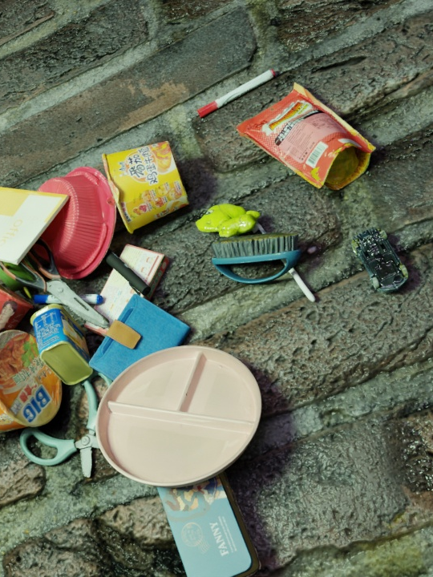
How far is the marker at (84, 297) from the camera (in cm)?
120.9
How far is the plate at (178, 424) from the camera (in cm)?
100.0
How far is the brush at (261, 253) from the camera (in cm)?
109.1
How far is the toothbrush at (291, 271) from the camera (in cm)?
110.3
